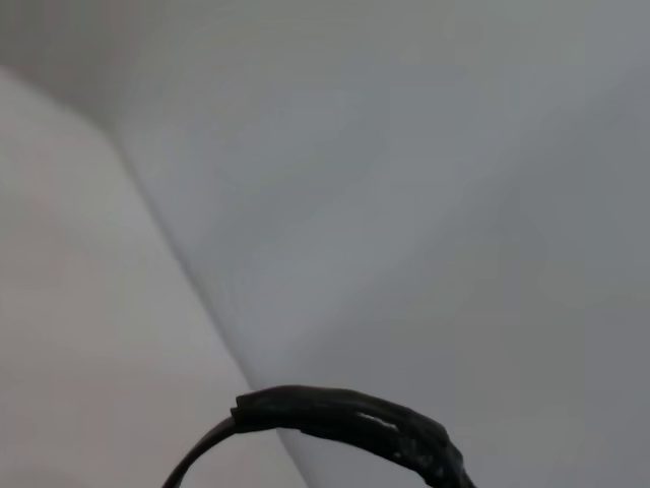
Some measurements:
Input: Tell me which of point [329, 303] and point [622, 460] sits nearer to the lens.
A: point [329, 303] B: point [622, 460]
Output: B
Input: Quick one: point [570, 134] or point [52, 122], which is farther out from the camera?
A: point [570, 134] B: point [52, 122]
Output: B
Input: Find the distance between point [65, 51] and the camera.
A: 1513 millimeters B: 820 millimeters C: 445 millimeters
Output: B
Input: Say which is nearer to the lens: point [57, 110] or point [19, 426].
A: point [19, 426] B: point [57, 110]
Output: A
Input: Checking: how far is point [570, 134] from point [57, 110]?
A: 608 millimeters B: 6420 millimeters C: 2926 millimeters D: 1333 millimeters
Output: A
